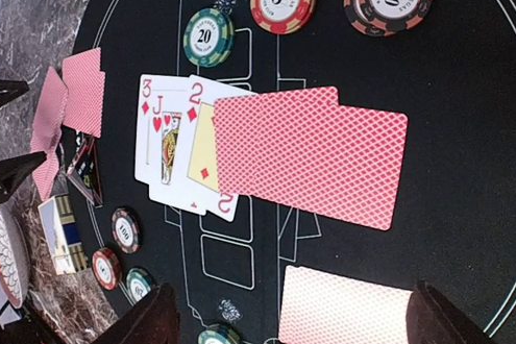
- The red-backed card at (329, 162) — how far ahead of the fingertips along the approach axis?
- ~4.3 inches
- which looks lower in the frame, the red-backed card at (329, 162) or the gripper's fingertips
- the gripper's fingertips
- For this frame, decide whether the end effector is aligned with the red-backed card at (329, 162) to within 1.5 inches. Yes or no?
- yes
